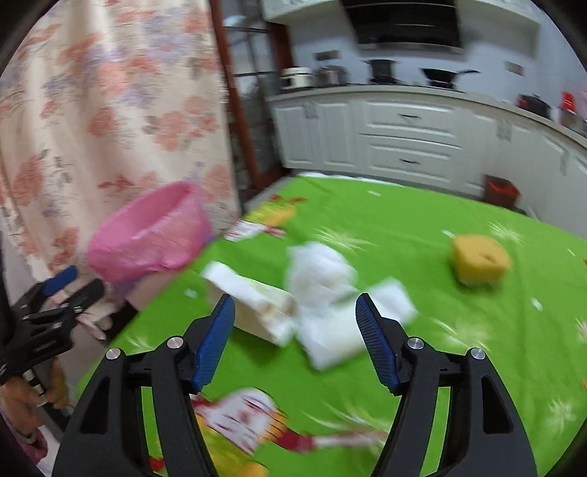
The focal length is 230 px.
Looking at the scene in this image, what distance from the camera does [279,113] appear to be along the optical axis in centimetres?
171.0

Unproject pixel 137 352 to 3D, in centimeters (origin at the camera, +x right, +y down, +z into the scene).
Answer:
(-18.5, 12.9, 19.5)

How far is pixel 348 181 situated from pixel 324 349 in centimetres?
33.4

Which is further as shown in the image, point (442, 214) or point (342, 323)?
point (442, 214)

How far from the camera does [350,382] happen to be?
0.148m

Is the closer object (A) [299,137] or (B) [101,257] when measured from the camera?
(B) [101,257]

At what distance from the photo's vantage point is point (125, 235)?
0.386m

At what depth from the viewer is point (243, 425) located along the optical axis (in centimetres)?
13.1

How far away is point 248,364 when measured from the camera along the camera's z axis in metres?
0.176

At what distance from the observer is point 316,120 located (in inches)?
62.29

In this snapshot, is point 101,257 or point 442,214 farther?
point 442,214

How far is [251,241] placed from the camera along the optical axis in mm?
318

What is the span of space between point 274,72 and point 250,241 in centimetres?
228.8

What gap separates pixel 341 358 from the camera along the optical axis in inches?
6.17

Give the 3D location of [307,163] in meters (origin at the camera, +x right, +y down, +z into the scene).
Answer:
(0.111, -0.691, 1.897)

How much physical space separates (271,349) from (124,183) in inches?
19.30

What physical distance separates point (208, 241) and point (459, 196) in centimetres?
162.8
